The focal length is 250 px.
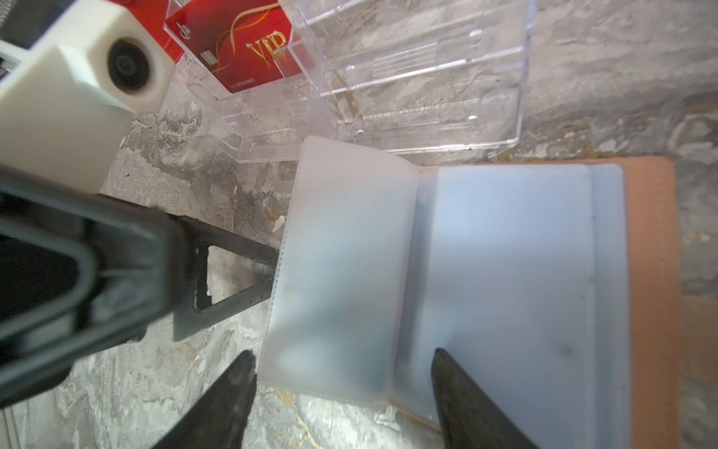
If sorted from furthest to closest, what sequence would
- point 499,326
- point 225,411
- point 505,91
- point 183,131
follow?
point 183,131 > point 505,91 > point 499,326 > point 225,411

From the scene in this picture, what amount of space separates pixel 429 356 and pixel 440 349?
0.011 metres

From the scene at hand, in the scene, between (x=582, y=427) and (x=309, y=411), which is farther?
(x=309, y=411)

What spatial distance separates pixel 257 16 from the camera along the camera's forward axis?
0.453ft

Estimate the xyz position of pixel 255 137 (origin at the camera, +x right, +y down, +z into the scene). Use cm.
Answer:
(-7.5, -6.6, 21.2)

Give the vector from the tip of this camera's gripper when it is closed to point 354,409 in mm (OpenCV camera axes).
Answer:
(4, 35, 27)

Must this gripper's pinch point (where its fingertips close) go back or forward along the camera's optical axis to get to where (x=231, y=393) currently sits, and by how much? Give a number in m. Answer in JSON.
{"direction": "back", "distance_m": 0.020}

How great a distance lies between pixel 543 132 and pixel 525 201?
3.4 cm

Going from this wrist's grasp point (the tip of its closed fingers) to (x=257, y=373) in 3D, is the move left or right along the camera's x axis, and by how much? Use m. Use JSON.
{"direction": "left", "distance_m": 0.033}

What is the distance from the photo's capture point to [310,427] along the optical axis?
131 mm

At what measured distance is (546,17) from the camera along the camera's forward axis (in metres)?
0.117

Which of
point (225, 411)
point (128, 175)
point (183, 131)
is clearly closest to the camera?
point (225, 411)

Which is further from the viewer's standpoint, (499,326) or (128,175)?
(128,175)

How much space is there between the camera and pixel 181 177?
26.5cm

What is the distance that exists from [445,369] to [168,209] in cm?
28.9

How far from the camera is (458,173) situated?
11.0 cm

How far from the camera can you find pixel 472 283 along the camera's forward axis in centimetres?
9.9

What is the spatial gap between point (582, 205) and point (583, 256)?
0.017m

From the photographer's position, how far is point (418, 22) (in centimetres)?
15.4

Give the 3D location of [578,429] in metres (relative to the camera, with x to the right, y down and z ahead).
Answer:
(0.074, 0.061, 0.079)

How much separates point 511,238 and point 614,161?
0.148 feet

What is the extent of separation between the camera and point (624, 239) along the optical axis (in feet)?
0.273

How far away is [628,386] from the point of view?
77 mm

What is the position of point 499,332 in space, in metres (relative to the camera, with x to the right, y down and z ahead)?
(0.057, 0.038, 0.092)

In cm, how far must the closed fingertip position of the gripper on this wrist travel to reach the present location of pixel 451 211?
7.2

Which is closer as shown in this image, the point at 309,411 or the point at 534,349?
the point at 534,349

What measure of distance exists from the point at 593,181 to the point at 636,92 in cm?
3.9
